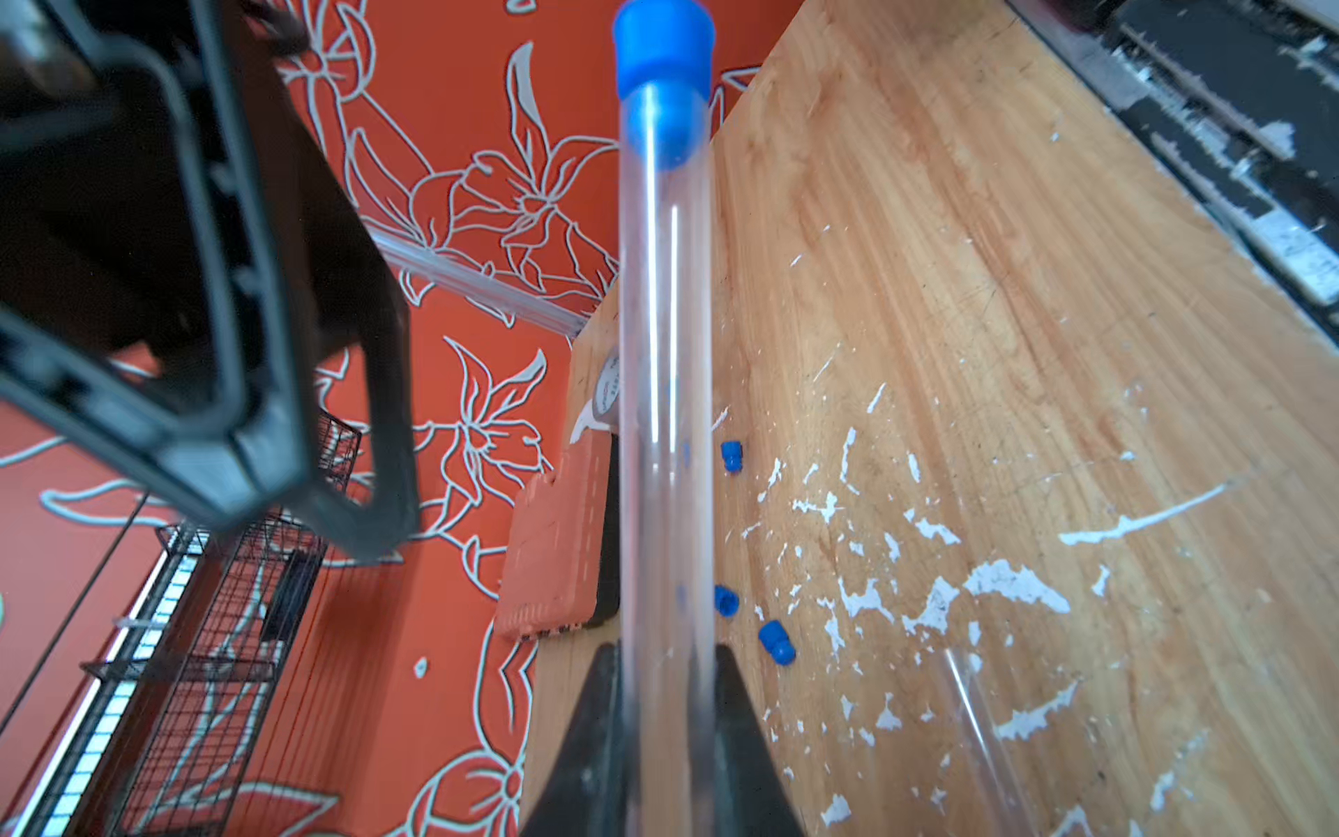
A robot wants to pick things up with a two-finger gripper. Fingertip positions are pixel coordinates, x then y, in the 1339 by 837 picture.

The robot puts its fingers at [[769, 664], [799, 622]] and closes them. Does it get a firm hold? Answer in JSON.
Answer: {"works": true}

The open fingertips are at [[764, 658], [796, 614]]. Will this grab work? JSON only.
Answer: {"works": true}

